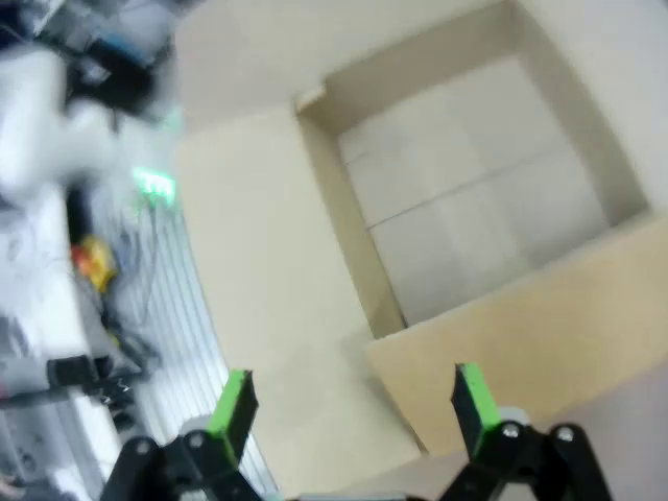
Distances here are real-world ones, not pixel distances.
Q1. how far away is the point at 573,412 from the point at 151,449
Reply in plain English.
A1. A straight line from the point at 151,449 to the point at 573,412 would be 39.0 cm long.

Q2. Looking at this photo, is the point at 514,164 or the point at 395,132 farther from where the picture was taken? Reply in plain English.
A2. Measured from the camera, the farther of the point at 514,164 and the point at 395,132 is the point at 395,132.

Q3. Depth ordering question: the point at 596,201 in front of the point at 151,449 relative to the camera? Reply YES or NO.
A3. NO

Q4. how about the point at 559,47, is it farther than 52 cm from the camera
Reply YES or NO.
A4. NO

